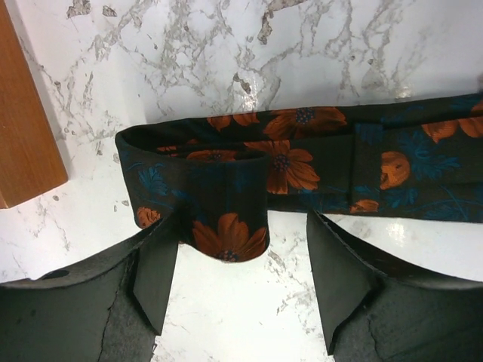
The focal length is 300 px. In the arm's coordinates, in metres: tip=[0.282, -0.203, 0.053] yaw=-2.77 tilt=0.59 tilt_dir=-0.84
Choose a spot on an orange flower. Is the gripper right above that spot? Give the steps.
Orange flower: pixel (229, 245)
Where the gripper would land: (242, 219)
Gap right in the picture ≈ -0.004 m
Gap up in the picture ≈ -0.007 m
Picture right, in the arm's axes = (cos(yaw), sin(yaw)) = (cos(-2.77), sin(-2.77)) = (-0.932, -0.363)
Picture up, in the arm's axes = (-sin(yaw), cos(yaw)) = (0.363, -0.932)
Move = gap right × picture right + gap up × picture up = -0.004 × (-0.932, -0.363) + (-0.007) × (0.363, -0.932) = (0.001, 0.008) m
Goal = tip + move = (0.282, -0.203) + (0.001, 0.008) = (0.283, -0.195) m
Length of the move = √(0.001² + 0.008²) = 0.008 m
Lined up (within 0.02 m)? 0.008 < 0.02, so yes
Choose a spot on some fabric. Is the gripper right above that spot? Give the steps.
Fabric: pixel (400, 160)
Where the gripper would land: (242, 219)
Gap right in the picture ≈ 0.075 m
Gap up in the picture ≈ 0.029 m
Picture right, in the arm's axes = (cos(yaw), sin(yaw)) = (cos(-2.77), sin(-2.77)) = (-0.932, -0.363)
Picture up, in the arm's axes = (-sin(yaw), cos(yaw)) = (0.363, -0.932)
Move = gap right × picture right + gap up × picture up = 0.075 × (-0.932, -0.363) + 0.029 × (0.363, -0.932) = (-0.059, -0.054) m
Goal = tip + move = (0.282, -0.203) + (-0.059, -0.054) = (0.223, -0.257) m
Length of the move = √((-0.059)² + (-0.054)²) = 0.080 m
Lined up (within 0.02 m)? 0.080 ≥ 0.02, so no
